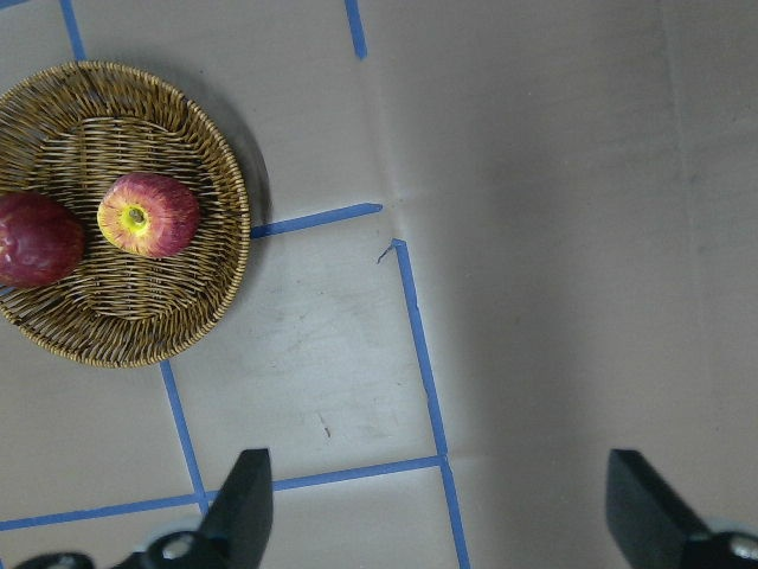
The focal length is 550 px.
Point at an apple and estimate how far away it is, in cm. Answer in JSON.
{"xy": [148, 212], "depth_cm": 42.3}
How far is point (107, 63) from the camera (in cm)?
43.7
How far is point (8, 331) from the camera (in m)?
0.524
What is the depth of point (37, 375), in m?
0.531
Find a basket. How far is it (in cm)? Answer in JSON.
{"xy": [85, 123], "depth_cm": 48.0}
